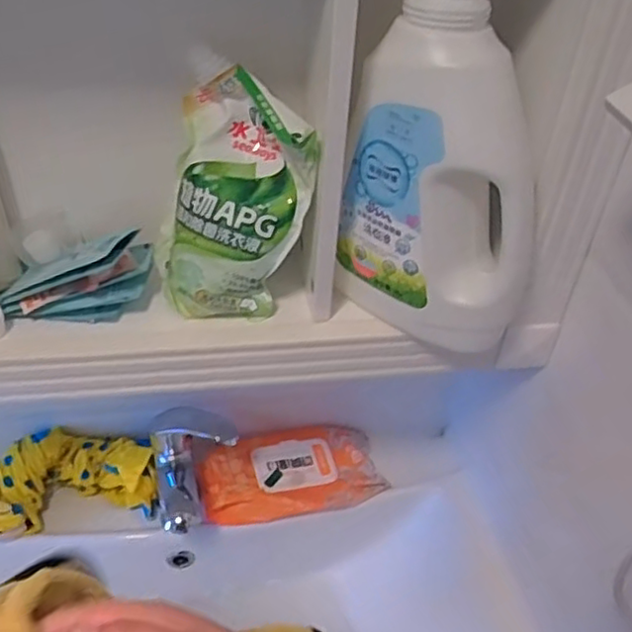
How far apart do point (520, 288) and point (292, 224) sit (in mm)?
193

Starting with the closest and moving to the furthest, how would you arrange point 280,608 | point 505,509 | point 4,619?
point 4,619 → point 505,509 → point 280,608

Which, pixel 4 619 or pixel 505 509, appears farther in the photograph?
pixel 505 509

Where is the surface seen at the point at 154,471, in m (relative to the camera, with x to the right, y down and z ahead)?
(-0.184, 0.177, 0.760)

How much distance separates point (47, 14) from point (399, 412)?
25.70 inches

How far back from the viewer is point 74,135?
62.8 centimetres

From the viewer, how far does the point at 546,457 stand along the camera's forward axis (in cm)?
68.0

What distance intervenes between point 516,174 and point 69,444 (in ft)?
1.925

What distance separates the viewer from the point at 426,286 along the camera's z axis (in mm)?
529

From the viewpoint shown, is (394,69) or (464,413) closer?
(394,69)

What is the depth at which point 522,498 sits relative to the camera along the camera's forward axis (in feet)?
2.377

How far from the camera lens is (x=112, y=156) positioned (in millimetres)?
630

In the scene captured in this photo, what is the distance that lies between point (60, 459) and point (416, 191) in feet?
1.740

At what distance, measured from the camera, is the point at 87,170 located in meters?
0.639

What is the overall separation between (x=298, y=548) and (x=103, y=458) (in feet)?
0.885

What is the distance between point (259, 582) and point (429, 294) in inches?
19.57

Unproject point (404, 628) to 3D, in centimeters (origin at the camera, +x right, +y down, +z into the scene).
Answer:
(10.8, 38.3, 81.4)

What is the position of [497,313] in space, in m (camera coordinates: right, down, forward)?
(0.149, -0.002, 0.546)

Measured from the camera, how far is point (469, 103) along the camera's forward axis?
45.7cm

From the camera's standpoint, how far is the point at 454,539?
800 mm

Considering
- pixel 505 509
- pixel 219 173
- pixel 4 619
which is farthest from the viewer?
pixel 505 509

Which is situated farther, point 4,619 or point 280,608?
point 280,608

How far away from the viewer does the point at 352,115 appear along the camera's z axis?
20.25 inches
